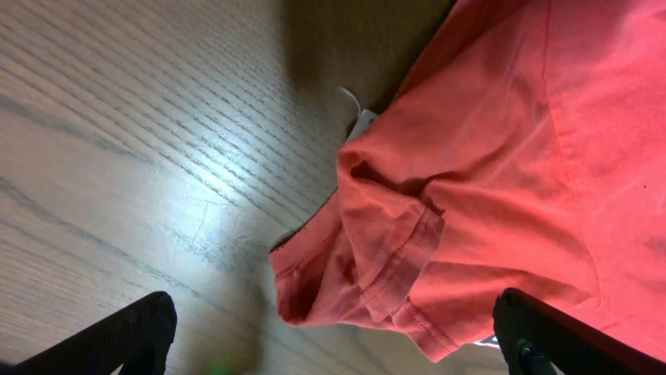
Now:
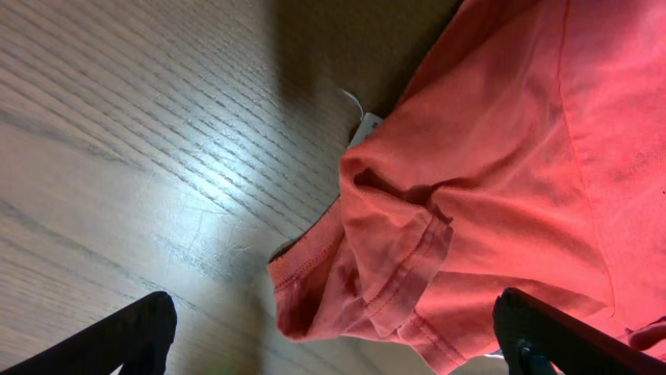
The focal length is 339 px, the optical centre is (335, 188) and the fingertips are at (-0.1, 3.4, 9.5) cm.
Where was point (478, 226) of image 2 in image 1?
[468, 218]
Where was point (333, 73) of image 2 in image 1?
[332, 72]
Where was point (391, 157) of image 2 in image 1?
[386, 151]
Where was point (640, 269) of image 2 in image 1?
[624, 260]
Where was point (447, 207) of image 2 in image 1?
[439, 200]
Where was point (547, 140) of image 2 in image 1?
[533, 136]
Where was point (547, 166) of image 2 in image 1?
[534, 160]
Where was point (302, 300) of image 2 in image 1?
[301, 288]
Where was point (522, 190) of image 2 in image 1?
[510, 183]
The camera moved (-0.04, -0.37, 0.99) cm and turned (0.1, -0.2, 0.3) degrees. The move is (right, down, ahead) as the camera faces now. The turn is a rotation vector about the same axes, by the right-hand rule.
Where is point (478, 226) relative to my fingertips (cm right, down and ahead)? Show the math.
In image 1: (468, 218)
Lens distortion: small
Without the rotation = (468, 218) rotated by (-0.1, 0.2, -0.3) degrees = (470, 218)
Parallax in x = 470 - 478 = -8 px, too small to triangulate
Estimated depth: about 18.5 cm
Right of the camera = (x - centre x) * depth / focal length = (478 - 335) * 18.5 / 339 = 7.8 cm
Down from the camera = (y - centre y) * depth / focal length = (226 - 188) * 18.5 / 339 = 2.1 cm
Offset = (right, down, depth) - fingertips = (7.8, 2.1, 18.5) - (-0.1, 3.4, 9.5) = (7.9, -1.3, 9.0) cm
Would the fingertips close on that exact spot? no
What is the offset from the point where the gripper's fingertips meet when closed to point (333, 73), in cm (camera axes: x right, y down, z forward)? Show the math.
In image 1: (332, 72)
Lens distortion: small
Without the rotation = (332, 72) rotated by (-0.1, 0.2, -0.3) degrees = (333, 73)
Parallax in x = 333 - 333 = 0 px, too small to triangulate
Estimated depth: about 16.5 cm
Right of the camera = (x - centre x) * depth / focal length = (333 - 335) * 16.5 / 339 = -0.1 cm
Down from the camera = (y - centre y) * depth / focal length = (73 - 188) * 16.5 / 339 = -5.6 cm
Offset = (right, down, depth) - fingertips = (-0.1, -5.6, 16.5) - (-0.1, 3.4, 9.5) = (0.0, -9.0, 7.0) cm
Would the fingertips close on that exact spot? no
